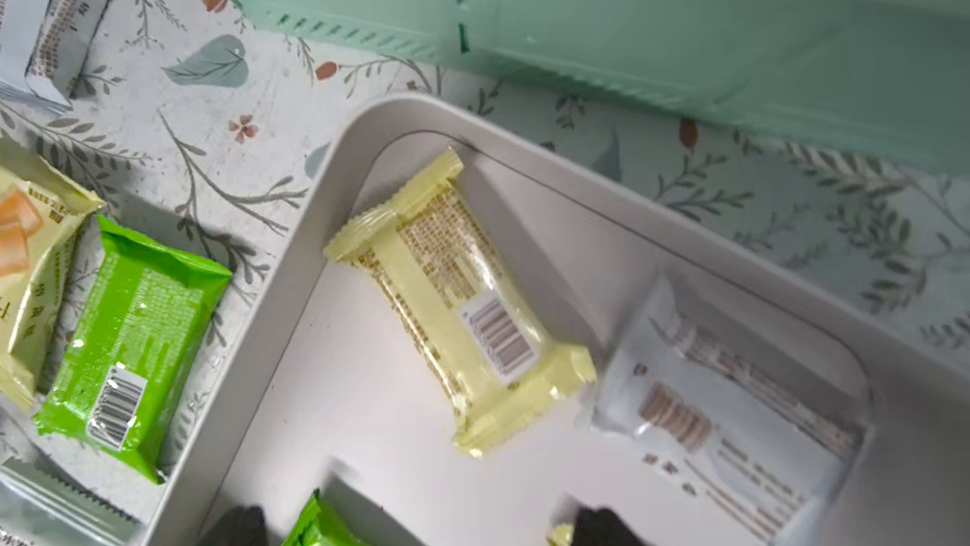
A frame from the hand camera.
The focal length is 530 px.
Query: Scanning the photo from its left edge to its right, does the centre come after or before the green packet at (155,296)?
Result: after
Query: If you push the green packet at (155,296) sideways from its right side, as seen from the camera, does it move away from the gripper or toward the gripper?
Result: away from the gripper
